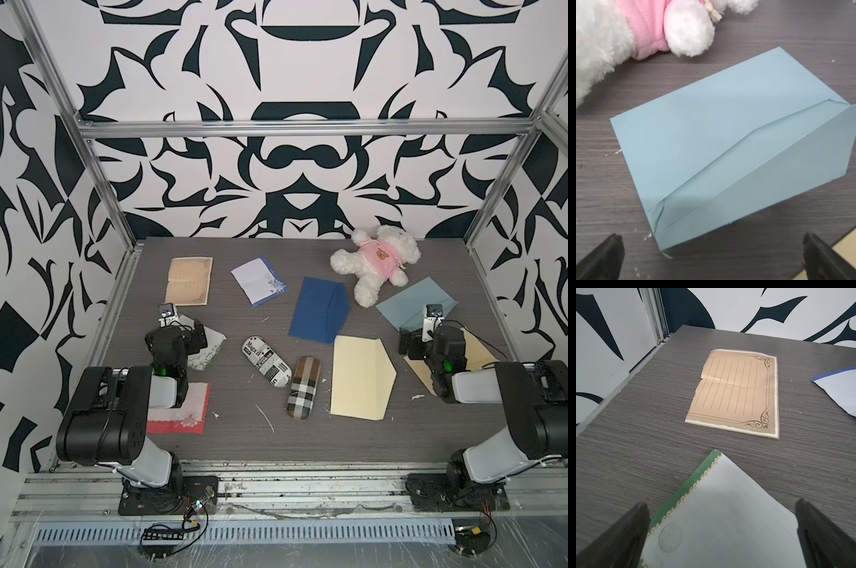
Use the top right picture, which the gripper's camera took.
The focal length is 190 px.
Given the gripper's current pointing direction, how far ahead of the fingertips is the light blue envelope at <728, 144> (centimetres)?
8.1 cm
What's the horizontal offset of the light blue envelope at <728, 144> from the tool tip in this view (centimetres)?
Right: 0.9 cm
